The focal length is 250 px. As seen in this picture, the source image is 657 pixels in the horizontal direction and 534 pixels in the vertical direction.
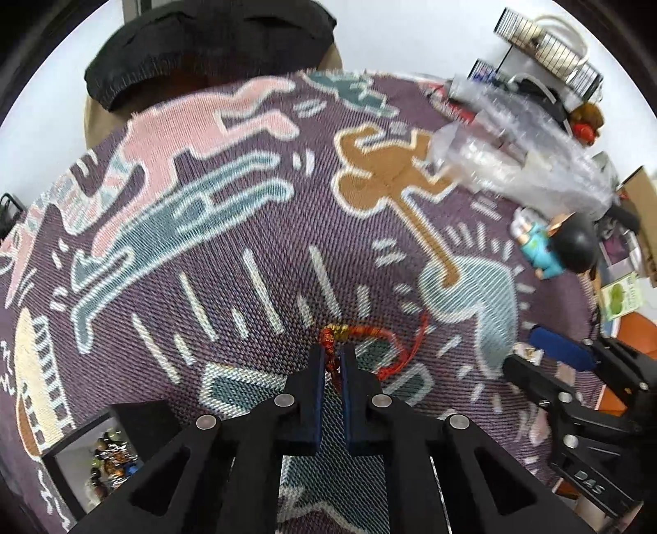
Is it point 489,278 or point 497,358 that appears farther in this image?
point 489,278

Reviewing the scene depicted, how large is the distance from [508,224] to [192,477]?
323 mm

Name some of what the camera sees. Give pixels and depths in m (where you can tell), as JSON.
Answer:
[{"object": "woven cloth", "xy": [255, 230], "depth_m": 0.176}, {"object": "black jewelry box", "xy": [78, 464]}, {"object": "red cord bracelet", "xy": [365, 330]}]

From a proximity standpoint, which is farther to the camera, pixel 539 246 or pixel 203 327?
pixel 539 246

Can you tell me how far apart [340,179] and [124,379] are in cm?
23.3

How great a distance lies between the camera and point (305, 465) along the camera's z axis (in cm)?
12.6

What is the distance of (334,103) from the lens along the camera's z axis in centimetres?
24.8

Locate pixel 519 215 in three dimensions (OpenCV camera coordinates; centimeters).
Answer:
(21.5, -8.0, 22.2)

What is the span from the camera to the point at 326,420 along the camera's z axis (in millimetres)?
139

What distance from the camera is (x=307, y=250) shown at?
177mm

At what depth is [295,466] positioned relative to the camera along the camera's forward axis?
0.125m

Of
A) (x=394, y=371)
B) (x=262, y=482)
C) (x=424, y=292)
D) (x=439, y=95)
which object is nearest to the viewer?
(x=262, y=482)

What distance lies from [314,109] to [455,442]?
312 millimetres

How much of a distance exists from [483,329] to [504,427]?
0.087 meters

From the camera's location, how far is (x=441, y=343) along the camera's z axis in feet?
0.552

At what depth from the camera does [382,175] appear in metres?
0.216

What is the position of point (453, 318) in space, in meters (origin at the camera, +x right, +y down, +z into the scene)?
(0.094, 0.025, 0.177)

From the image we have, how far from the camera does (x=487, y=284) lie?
0.634ft
